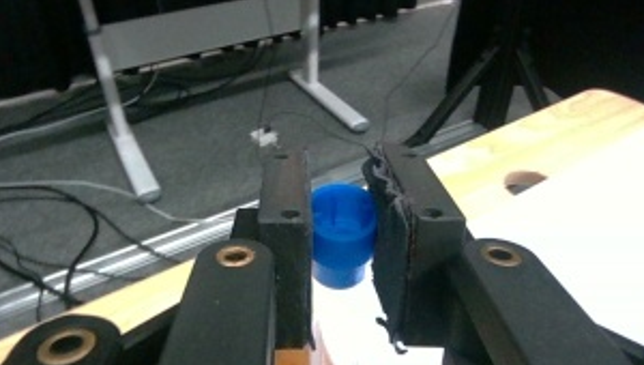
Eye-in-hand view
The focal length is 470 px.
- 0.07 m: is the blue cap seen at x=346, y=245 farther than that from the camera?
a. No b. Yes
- b
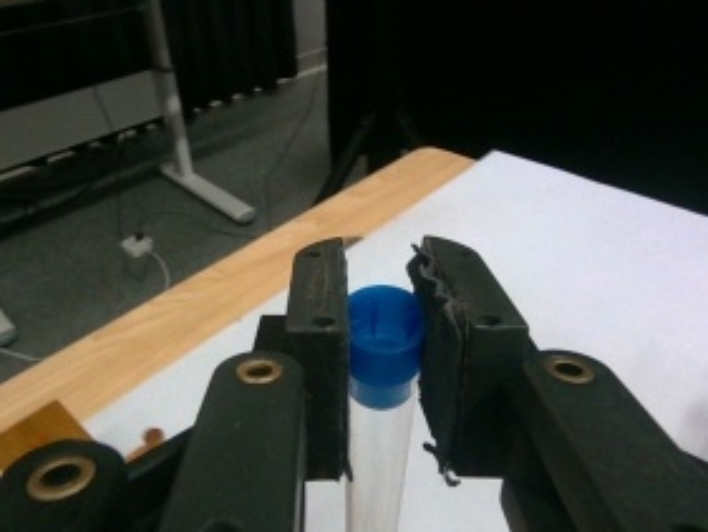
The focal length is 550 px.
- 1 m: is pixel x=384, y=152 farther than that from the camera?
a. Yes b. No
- a
